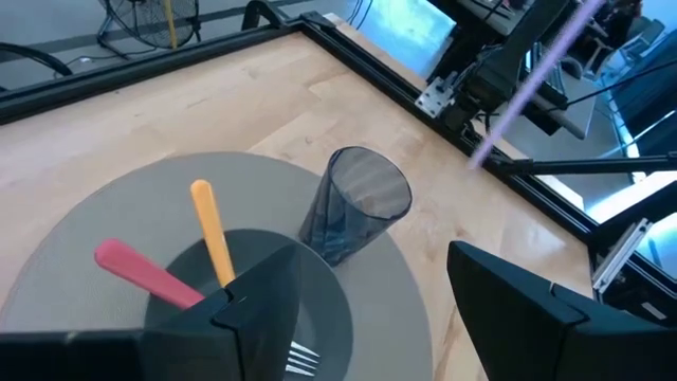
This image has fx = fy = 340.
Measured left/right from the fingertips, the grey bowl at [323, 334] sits 0.03 m left.
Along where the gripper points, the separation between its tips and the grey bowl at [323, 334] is 0.15 m.
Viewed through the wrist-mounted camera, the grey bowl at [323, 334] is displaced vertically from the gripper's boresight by 0.17 m down.
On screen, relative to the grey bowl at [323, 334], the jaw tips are higher.
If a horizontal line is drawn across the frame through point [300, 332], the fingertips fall above it.
